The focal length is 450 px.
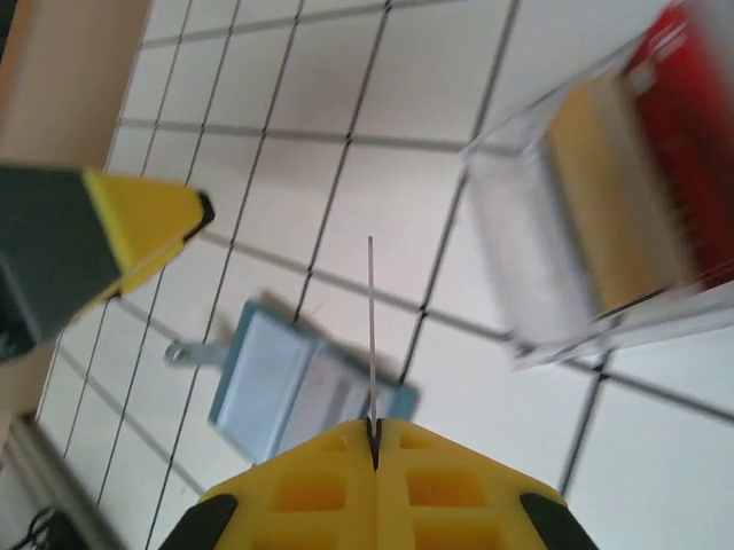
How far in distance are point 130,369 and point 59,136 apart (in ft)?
1.149

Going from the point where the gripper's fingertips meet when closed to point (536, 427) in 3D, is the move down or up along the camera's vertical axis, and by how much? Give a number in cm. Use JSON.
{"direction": "down", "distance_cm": 3.9}

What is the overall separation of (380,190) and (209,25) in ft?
1.049

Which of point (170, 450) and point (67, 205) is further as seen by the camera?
point (170, 450)

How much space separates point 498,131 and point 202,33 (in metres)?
0.379

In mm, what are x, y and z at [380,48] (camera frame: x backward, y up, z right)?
(-322, 165, 10)

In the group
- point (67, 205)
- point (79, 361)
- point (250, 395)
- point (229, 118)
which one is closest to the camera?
point (67, 205)

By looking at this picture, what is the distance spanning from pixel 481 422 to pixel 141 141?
0.494m

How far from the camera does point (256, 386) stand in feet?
1.093

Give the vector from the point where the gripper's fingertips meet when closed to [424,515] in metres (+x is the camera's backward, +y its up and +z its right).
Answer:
(0.035, 0.004, 0.005)

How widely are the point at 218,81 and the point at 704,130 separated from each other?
16.61 inches

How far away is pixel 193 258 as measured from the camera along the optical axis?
425mm

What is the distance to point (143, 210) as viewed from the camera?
15.7 centimetres

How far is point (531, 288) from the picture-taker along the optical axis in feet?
0.766

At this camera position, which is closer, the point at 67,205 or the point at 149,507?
the point at 67,205

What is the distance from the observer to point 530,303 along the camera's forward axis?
0.233 m

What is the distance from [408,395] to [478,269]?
8.4cm

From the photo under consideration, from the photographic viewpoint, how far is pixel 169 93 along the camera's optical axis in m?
0.504

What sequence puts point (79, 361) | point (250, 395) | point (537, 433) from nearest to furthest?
point (537, 433)
point (250, 395)
point (79, 361)

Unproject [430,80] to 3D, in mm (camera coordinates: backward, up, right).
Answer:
(-292, 129, 41)

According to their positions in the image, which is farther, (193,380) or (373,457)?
(193,380)

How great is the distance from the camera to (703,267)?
0.144 meters

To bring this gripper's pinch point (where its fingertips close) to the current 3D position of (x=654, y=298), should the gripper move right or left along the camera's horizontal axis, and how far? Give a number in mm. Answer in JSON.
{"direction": "right", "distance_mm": 96}

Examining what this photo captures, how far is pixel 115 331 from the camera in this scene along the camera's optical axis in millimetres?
496

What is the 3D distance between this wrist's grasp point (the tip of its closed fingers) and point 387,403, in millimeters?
177

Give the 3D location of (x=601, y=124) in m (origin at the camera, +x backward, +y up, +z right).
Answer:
(-0.171, 0.059, 0.089)

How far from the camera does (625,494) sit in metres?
0.196
